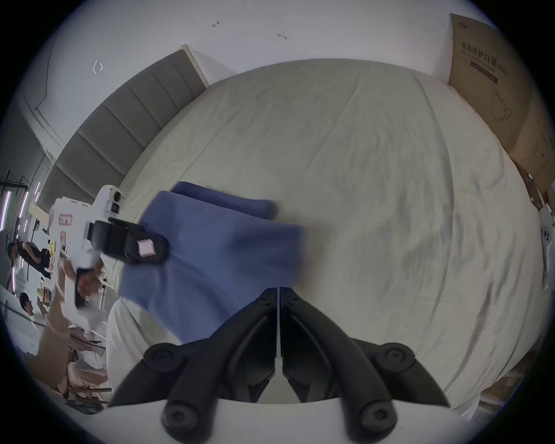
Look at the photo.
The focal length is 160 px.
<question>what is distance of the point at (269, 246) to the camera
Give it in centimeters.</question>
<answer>Approx. 16.4 cm.</answer>
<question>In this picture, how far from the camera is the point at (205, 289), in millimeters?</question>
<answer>Approx. 177 mm.</answer>
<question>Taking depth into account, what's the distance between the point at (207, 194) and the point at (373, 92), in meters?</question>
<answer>Approx. 0.464 m.</answer>
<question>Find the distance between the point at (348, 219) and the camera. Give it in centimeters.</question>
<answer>Approx. 17.5 cm.</answer>
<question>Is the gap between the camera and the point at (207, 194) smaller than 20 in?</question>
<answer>Yes.</answer>
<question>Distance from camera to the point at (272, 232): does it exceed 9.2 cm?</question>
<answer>Yes.</answer>
